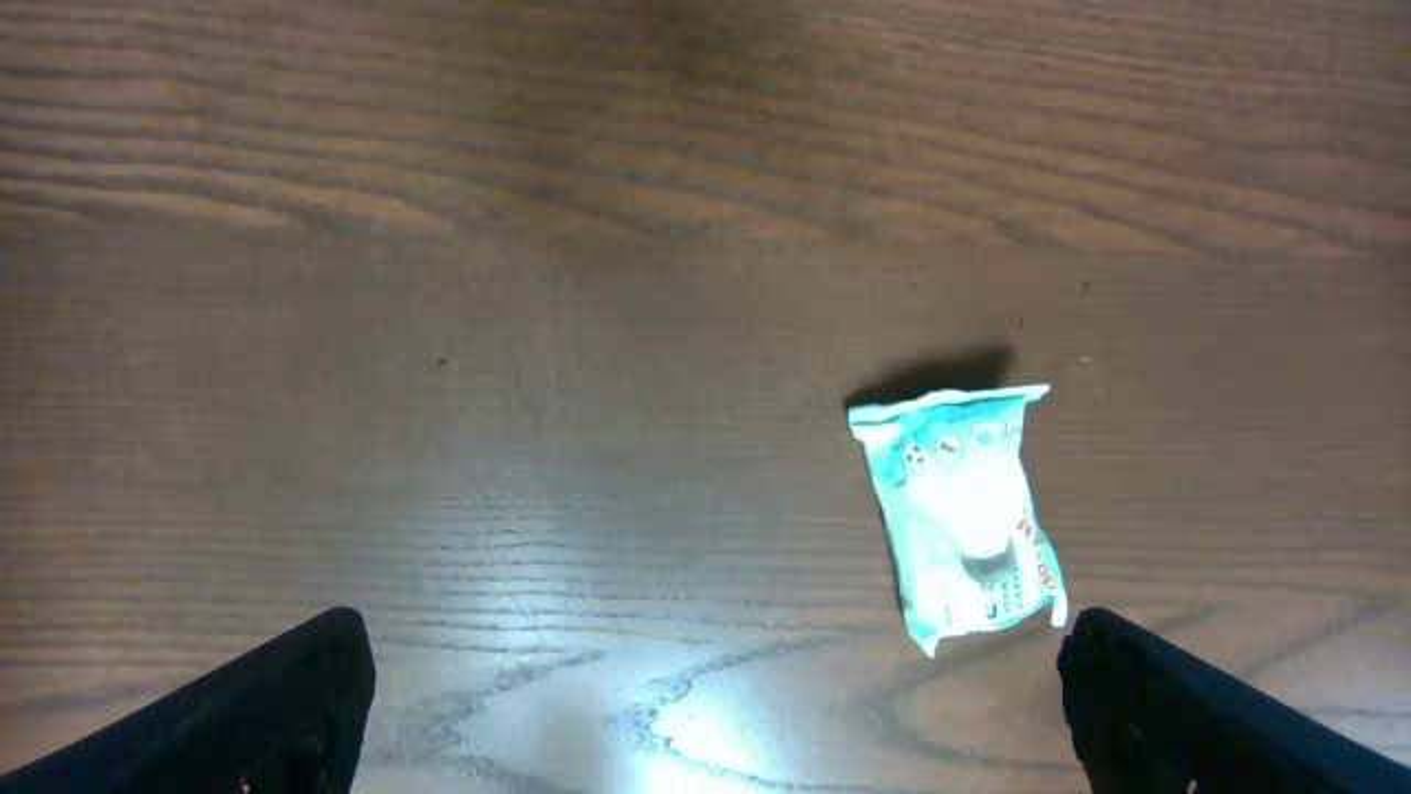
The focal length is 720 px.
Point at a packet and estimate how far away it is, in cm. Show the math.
Position in the image: (977, 563)
Opposite edges: (946, 392), (991, 630)
Apparent size = sqrt((991 - 946)^2 + (630 - 392)^2) = 242 px
Real size ≈ 10.9 cm
Depth = focal length * real size / apparent size = 720 * 10.9 / 242 = 32.4 cm
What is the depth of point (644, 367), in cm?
31.2
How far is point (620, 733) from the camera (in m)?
0.319
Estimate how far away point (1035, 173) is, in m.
0.334
